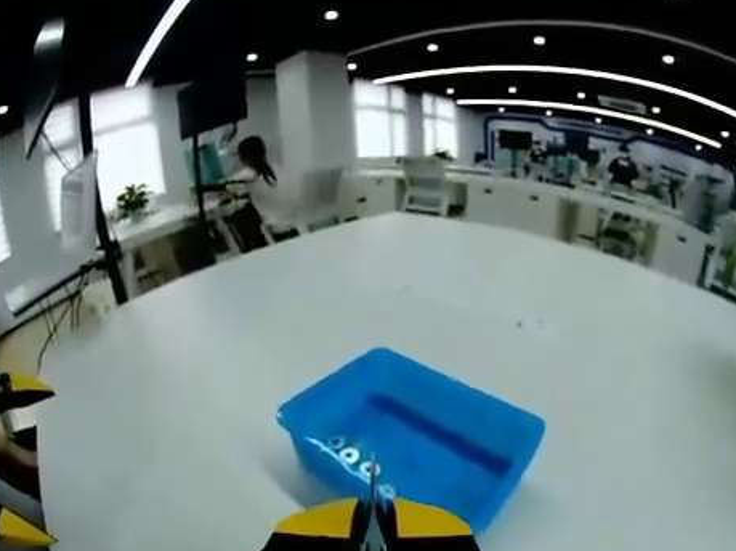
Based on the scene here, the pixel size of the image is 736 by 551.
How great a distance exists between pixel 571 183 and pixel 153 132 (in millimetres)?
5938

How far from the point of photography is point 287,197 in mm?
2196

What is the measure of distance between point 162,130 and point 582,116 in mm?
6143

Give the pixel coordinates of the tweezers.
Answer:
(371, 484)

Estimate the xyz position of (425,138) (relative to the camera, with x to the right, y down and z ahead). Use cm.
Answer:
(104.8, -260.0, 594.5)

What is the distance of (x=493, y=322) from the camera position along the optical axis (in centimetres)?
44.3

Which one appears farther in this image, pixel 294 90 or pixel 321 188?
pixel 294 90

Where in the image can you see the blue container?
(496, 479)

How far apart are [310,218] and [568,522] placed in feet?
7.666

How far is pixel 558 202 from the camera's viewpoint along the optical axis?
224.0 centimetres

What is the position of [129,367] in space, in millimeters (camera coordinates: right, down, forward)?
(-338, 113, 380)

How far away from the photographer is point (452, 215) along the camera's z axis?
2971mm

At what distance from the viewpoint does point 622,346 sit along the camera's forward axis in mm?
368

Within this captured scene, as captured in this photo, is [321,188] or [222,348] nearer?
[222,348]

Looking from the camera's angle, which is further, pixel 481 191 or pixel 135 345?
pixel 481 191

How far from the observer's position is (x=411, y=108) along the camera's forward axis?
5732 millimetres

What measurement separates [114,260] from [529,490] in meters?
0.988

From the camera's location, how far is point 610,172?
414.5 centimetres

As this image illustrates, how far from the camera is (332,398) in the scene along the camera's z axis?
0.271 metres
